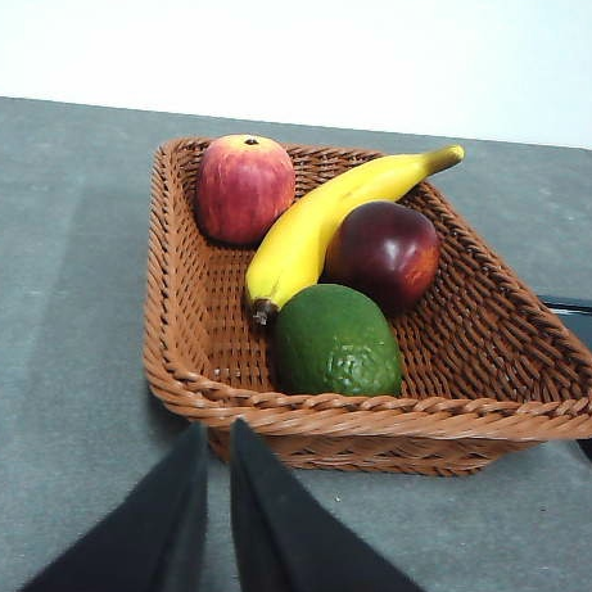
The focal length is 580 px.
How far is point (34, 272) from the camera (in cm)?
38.0
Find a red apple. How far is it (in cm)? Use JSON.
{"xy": [244, 186], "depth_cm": 37.9}
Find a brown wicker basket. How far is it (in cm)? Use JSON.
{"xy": [185, 375], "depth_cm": 21.6}
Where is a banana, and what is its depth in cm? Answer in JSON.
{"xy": [325, 220], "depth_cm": 37.1}
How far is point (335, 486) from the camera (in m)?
0.26
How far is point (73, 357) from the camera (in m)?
0.31
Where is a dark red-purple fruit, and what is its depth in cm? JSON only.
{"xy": [385, 252], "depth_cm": 32.7}
